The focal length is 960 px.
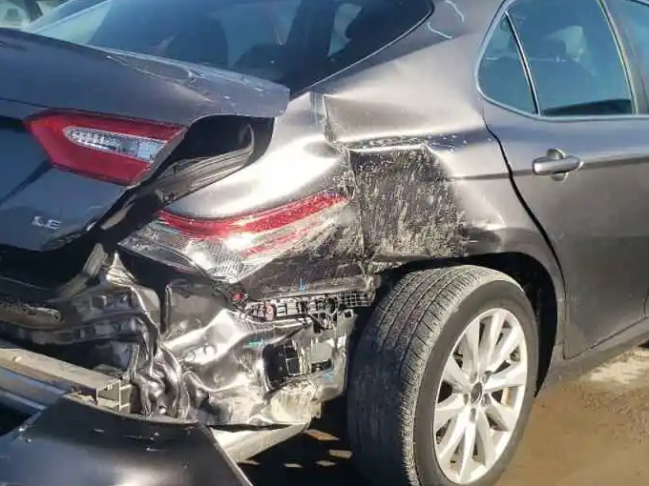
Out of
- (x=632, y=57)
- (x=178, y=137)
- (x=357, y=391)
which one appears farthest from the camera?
(x=632, y=57)

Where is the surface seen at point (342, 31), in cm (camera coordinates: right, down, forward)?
(5, -65, 296)

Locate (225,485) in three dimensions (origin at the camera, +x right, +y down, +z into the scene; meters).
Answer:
(-0.23, 0.57, 2.23)

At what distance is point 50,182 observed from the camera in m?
2.23

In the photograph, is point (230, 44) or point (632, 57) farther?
point (632, 57)

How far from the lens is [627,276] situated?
369 cm

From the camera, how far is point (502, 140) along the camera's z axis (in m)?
3.03

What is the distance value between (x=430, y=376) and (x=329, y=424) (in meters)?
0.35

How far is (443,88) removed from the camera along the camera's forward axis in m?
2.91

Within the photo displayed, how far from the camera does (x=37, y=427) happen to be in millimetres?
2114

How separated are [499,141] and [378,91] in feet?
1.68

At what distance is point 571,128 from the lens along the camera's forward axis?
3368mm

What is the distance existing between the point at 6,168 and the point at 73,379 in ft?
1.80

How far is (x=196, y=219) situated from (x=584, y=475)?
1.89 metres

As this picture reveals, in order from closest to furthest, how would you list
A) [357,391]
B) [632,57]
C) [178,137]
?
1. [178,137]
2. [357,391]
3. [632,57]

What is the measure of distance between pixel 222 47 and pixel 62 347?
1.19 m

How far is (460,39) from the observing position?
304 cm

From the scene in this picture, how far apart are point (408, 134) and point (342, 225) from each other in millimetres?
382

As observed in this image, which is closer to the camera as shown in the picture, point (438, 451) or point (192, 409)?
point (192, 409)

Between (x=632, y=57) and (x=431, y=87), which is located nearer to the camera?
(x=431, y=87)

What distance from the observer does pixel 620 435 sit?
3770mm

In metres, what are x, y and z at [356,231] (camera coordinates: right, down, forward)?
(0.08, -0.03, 2.57)

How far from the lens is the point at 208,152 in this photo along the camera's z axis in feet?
7.60
